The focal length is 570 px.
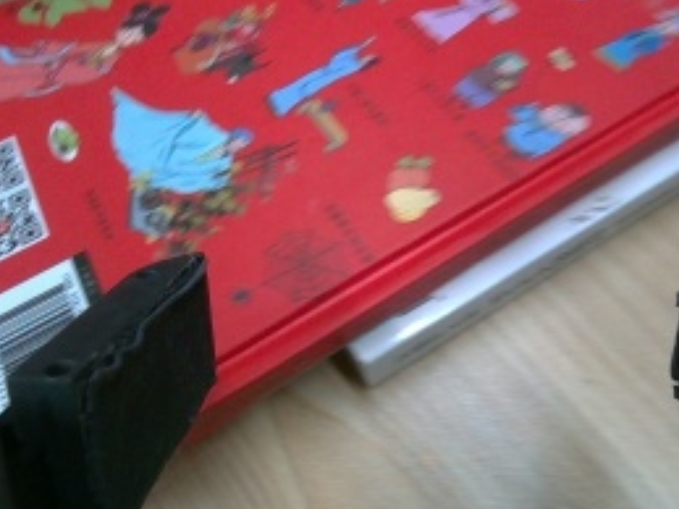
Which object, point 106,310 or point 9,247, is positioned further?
point 9,247

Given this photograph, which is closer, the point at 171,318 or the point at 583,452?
the point at 171,318

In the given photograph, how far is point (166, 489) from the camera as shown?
0.447 feet

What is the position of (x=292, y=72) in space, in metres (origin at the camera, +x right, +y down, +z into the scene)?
(-0.013, -0.053, 0.166)

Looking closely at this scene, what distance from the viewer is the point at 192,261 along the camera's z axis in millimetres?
92

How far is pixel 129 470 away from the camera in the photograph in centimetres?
7.1

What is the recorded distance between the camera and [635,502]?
12.0 centimetres

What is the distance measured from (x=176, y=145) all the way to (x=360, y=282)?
0.07m

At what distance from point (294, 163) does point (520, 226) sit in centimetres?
5.9

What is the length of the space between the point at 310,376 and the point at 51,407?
8.6 cm

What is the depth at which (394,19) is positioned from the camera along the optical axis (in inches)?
6.76

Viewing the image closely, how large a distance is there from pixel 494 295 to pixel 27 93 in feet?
0.49

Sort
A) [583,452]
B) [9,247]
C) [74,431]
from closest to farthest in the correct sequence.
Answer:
[74,431]
[583,452]
[9,247]

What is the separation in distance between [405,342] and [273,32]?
105 millimetres

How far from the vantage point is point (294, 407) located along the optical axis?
0.14 m

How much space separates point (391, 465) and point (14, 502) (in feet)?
0.30

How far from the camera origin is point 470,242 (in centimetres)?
13.0

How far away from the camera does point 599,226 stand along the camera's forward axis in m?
0.14

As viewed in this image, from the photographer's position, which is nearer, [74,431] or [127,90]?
[74,431]

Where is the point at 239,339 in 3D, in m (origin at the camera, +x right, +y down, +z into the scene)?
(-0.021, 0.018, 0.123)

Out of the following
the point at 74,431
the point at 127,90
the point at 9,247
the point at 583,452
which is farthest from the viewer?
the point at 127,90

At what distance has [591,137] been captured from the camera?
0.452 ft

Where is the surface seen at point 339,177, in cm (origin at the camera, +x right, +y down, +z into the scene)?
(0.0, -1.9, 14.3)
